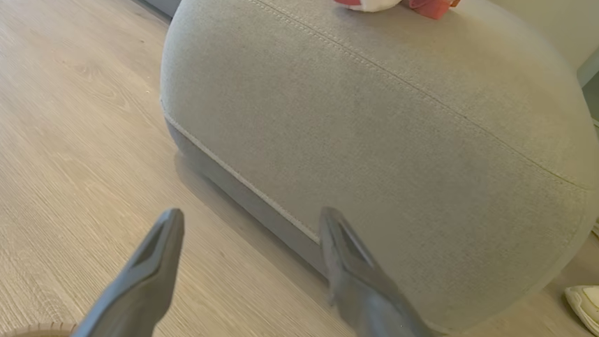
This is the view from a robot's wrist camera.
> Find the distance between the surface at [25, 172] and the camera. Report lengths in inches.
19.3
> I'd like to know the distance between the surface at [595, 26] and the surface at [70, 305]. Report lengths in inches.
78.6
> So how far away from us is the surface at [355, 169] in this picture (inches)?
15.3
> Which one is farther, camera-wise: the surface at [70, 305] or the surface at [137, 85]?
surface at [137, 85]
> Where along the depth axis is the surface at [595, 26], counting from the camera (inches)?
58.6
> Compute the norm of the vector from the surface at [364, 100] to the surface at [355, 169]. Report lengths in inches.
3.0
> Checking: how far is the surface at [486, 219] from the surface at [137, 85] (inches)?
29.0
